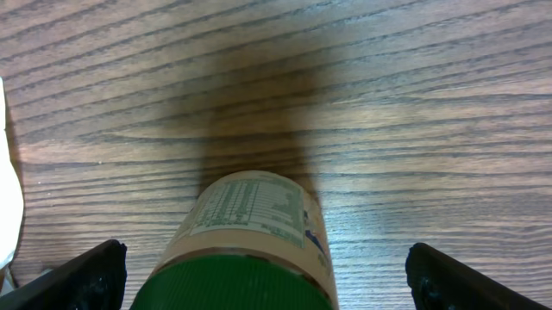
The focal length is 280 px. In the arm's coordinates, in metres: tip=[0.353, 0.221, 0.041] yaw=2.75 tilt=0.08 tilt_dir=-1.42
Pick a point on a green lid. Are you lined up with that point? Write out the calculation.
Green lid: at (236, 282)
Where the gripper would land: (277, 190)
Gap right in the picture ≈ -0.008 m
Gap up in the picture ≈ 0.011 m, ignoring height (the point only appears below the landing spot because of the viewpoint)
Picture right, in the arm's axes = (cos(yaw), sin(yaw)) = (cos(2.75), sin(2.75)) = (-0.924, 0.382)
Picture up, in the arm's axes = (-sin(yaw), cos(yaw)) = (-0.382, -0.924)
Move = gap right × picture right + gap up × picture up = -0.008 × (-0.924, 0.382) + 0.011 × (-0.382, -0.924) = (0.003, -0.013) m
New position = tip + move = (0.353, 0.221) + (0.003, -0.013) = (0.356, 0.208) m
Distance to move = √(0.003² + (-0.013)²) = 0.013 m
Lined up (within 0.02 m)? 0.013 < 0.02, so yes
